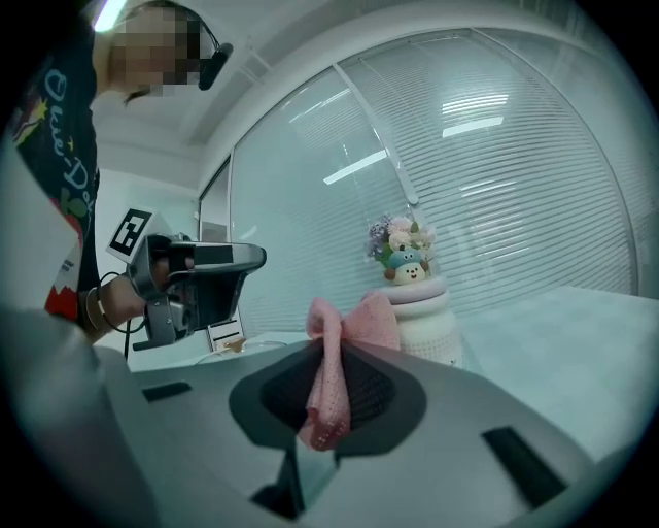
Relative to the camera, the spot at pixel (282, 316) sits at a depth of 738 millimeters.
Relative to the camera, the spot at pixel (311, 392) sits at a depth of 86 millimeters.
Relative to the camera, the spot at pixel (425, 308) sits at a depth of 107 millimeters.
